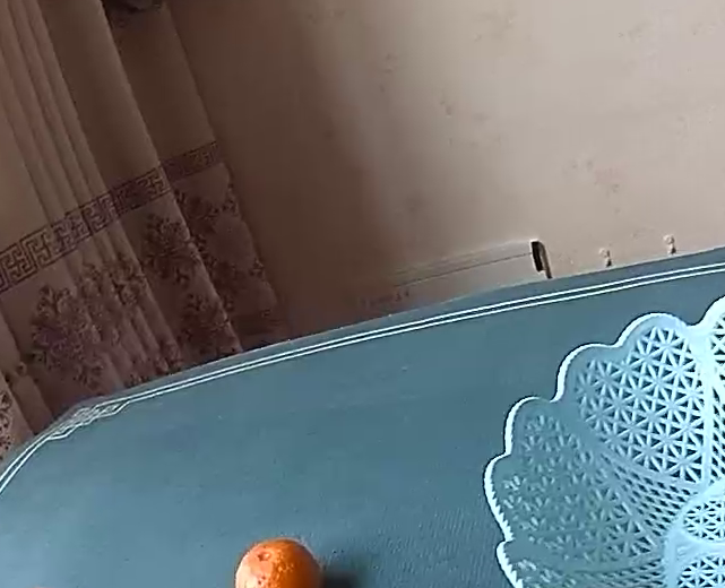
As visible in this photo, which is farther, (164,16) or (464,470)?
(164,16)

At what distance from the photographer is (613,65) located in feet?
4.233

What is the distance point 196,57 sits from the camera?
1.465 metres

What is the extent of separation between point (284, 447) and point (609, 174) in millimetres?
1130

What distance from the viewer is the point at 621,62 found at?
1.283 metres

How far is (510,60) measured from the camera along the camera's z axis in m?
1.338

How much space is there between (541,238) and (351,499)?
1.180 meters

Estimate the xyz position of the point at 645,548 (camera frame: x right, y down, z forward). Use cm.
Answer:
(10.8, 9.6, 23.8)

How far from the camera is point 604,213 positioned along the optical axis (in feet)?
4.586

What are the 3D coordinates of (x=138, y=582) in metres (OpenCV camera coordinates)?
(-0.134, 0.154, 0.361)

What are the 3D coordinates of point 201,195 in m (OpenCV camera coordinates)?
(-0.346, -0.223, 1.471)

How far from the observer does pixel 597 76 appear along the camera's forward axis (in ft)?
4.285

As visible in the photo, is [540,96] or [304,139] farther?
[304,139]

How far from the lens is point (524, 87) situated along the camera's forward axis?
135.3cm

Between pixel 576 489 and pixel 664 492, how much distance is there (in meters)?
0.043

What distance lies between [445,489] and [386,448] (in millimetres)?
65

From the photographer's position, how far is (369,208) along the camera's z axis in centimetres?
152.1

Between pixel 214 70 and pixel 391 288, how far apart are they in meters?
0.644

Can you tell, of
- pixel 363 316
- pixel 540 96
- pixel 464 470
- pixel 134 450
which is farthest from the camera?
pixel 363 316

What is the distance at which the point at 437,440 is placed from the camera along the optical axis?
384mm

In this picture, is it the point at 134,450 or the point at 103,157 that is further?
the point at 103,157

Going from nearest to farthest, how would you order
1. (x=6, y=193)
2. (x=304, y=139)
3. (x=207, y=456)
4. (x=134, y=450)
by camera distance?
(x=207, y=456)
(x=134, y=450)
(x=6, y=193)
(x=304, y=139)

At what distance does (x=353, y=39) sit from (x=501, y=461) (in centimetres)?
130.1
